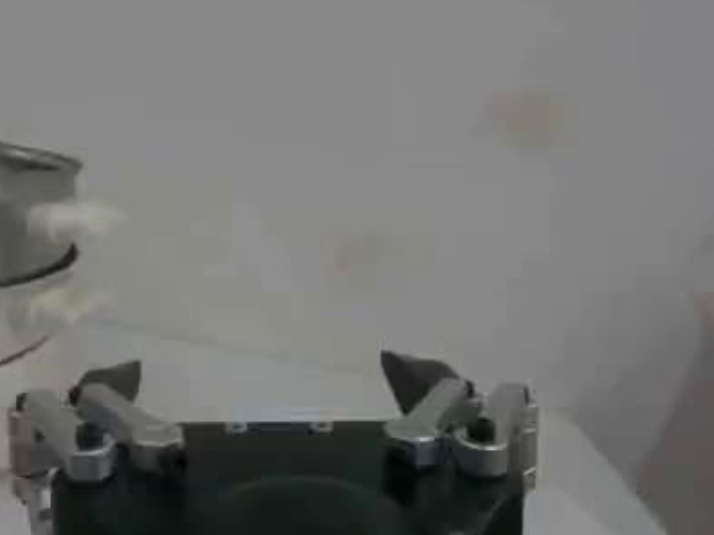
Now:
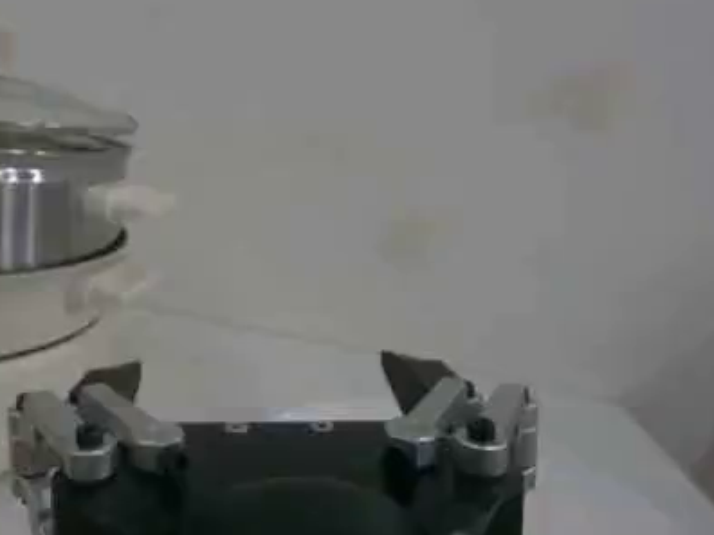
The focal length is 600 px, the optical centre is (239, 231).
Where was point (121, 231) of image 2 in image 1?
[71, 249]
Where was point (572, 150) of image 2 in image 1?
[518, 170]
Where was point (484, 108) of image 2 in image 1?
[433, 129]
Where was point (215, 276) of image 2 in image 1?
[172, 292]
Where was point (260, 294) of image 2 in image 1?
[217, 310]
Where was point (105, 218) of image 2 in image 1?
[49, 239]
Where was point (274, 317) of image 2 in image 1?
[231, 333]
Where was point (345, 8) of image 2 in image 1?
[299, 29]
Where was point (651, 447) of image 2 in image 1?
[593, 458]
